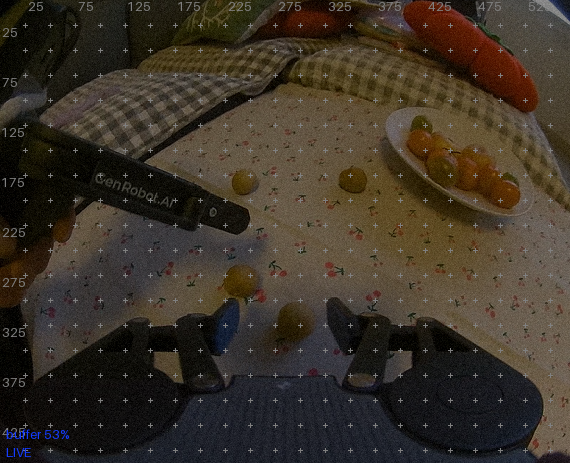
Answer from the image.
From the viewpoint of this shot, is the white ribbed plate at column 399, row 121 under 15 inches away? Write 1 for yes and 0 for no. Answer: 1
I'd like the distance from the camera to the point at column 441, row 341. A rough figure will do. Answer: 3 inches
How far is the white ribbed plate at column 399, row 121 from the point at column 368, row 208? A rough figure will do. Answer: 6 inches
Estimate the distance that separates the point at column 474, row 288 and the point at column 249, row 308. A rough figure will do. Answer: 8 inches
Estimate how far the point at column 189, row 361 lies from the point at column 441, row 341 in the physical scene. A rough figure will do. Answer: 3 inches
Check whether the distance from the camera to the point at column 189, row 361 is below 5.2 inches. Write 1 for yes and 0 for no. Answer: 1
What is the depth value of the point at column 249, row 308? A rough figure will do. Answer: 8 inches
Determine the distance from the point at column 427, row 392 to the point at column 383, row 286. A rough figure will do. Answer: 7 inches
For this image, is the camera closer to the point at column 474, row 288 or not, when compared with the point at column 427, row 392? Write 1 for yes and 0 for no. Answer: 0
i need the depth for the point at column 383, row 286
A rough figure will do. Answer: 8 inches
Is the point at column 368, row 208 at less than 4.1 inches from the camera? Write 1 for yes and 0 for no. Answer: 0
